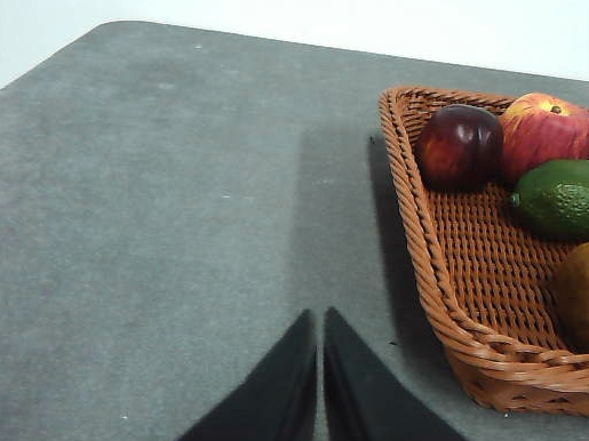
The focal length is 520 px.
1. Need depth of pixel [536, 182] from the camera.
33.6 cm
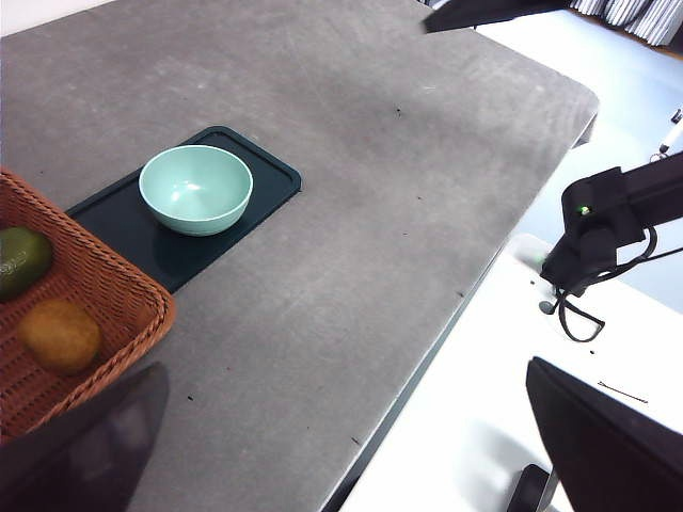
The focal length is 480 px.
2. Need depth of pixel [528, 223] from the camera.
67.3 cm
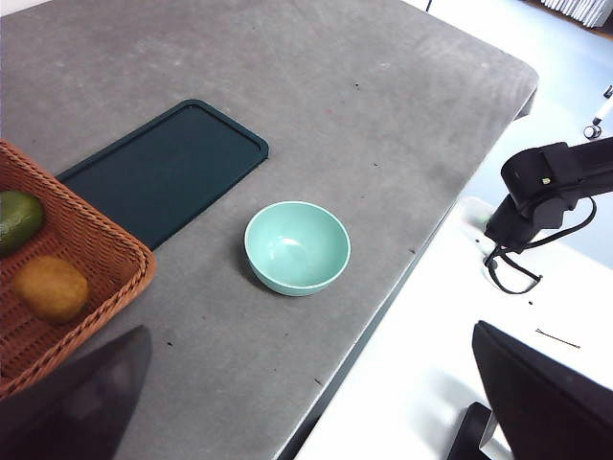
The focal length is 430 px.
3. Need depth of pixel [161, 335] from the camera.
45.2 cm
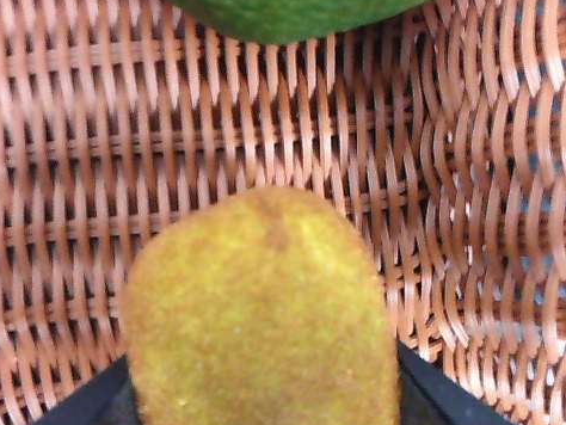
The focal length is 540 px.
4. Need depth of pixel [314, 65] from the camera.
14.5 cm
